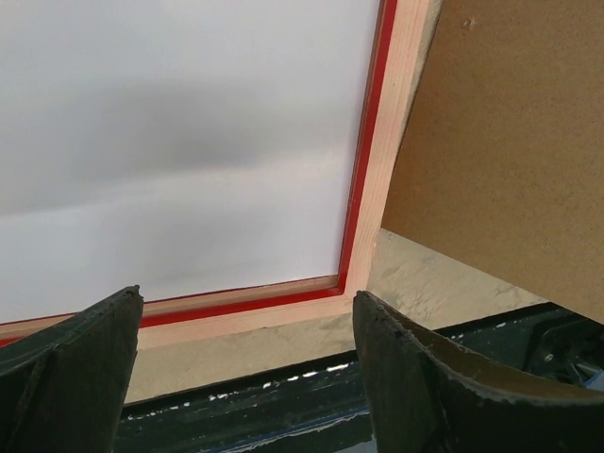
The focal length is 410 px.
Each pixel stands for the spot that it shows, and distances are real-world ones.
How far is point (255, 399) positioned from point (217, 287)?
0.386ft

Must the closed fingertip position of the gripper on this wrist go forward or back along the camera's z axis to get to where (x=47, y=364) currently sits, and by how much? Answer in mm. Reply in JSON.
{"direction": "back", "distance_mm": 70}

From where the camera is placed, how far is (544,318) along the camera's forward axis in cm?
38.3

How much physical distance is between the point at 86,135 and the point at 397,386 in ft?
0.498

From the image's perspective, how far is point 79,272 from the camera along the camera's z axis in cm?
19.1

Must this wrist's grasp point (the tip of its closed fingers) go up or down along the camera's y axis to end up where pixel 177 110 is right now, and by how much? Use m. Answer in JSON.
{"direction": "up", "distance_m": 0.076}

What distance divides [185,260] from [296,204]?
0.218ft

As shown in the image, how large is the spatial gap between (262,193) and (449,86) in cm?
10.6

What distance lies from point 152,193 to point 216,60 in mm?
67

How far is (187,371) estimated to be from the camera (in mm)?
254

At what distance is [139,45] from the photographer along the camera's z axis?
156 mm

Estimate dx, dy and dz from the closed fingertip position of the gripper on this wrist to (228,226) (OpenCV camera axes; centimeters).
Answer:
(-1.9, -2.5, 6.4)

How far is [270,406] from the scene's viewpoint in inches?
12.05

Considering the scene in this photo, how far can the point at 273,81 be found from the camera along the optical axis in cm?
18.4

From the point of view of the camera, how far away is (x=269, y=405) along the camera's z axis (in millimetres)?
305

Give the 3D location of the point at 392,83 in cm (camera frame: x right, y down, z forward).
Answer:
(4.1, -6.6, 19.0)

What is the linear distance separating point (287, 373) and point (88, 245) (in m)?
0.173

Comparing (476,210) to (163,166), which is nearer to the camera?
(163,166)

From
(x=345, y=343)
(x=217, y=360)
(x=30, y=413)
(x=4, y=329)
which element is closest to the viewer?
(x=30, y=413)

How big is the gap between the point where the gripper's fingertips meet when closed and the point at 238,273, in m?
0.082

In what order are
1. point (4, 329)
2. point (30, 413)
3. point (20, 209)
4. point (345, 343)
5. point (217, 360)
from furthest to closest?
point (345, 343) > point (217, 360) > point (4, 329) > point (20, 209) > point (30, 413)

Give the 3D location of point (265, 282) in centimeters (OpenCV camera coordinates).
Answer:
(-2.2, 3.3, 23.7)

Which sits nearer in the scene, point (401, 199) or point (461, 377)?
point (461, 377)

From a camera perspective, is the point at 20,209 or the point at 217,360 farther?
the point at 217,360

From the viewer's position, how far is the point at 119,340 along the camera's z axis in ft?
0.378

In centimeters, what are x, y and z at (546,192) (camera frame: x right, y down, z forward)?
(10.6, -1.5, 18.4)

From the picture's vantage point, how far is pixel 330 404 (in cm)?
33.2
